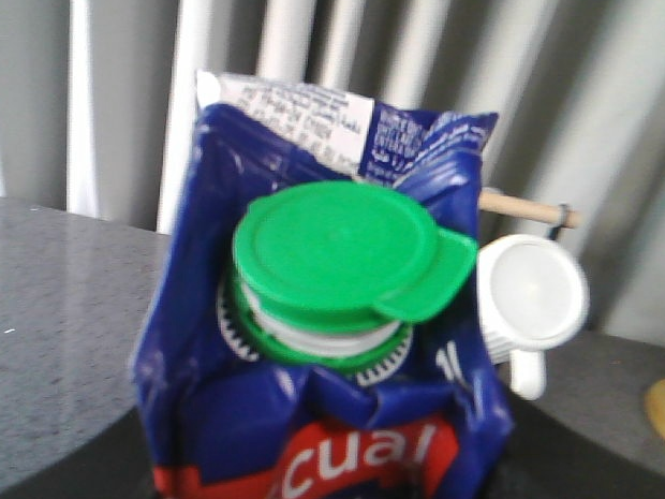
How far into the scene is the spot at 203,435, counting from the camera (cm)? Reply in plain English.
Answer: It's 6.6 centimetres away.
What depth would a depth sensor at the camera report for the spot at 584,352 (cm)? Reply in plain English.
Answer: Looks like 55.6 centimetres.
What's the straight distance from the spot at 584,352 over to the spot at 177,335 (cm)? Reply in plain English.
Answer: Roughly 57.4 centimetres.
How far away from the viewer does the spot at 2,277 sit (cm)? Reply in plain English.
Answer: 49.1 centimetres or so.
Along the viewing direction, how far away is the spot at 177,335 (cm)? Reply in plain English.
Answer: Approximately 6.5 centimetres.
